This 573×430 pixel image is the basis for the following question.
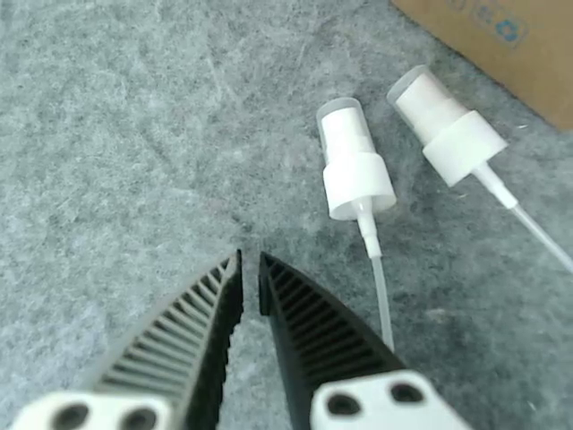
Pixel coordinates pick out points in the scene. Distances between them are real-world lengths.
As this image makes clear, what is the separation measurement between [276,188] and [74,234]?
0.254ft

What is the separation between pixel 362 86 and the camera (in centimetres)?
14.7

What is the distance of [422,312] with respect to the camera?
0.132m

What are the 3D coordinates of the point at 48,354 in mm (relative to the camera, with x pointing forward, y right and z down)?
(145, -85, 48)

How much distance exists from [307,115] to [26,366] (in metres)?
0.136

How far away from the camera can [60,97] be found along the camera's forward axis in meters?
0.162

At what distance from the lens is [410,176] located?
0.457 ft

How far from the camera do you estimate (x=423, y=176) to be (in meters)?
0.139

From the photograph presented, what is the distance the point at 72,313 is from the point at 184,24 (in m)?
0.118

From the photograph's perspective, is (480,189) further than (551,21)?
Yes

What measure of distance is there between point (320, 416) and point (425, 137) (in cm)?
9.4

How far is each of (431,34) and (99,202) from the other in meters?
0.137

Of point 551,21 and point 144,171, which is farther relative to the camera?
point 144,171

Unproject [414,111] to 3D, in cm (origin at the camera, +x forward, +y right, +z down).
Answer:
(13.4, 4.2, -3.6)

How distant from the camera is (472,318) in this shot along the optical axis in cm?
12.9

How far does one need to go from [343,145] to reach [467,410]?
0.298 ft

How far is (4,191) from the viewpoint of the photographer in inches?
6.21

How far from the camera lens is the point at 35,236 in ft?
0.502

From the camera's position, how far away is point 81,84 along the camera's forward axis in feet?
0.529

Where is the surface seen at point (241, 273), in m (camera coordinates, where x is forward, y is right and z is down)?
(0.127, -0.014, 0.017)
